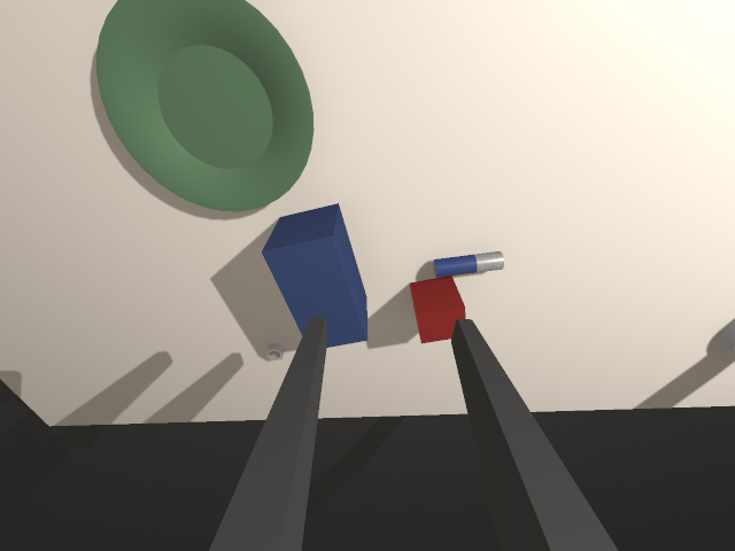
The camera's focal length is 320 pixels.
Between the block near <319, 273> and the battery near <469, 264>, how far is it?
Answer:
14.7cm.
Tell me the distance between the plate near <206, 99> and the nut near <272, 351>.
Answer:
27.3cm.
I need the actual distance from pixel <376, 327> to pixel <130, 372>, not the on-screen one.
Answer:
32.5cm.
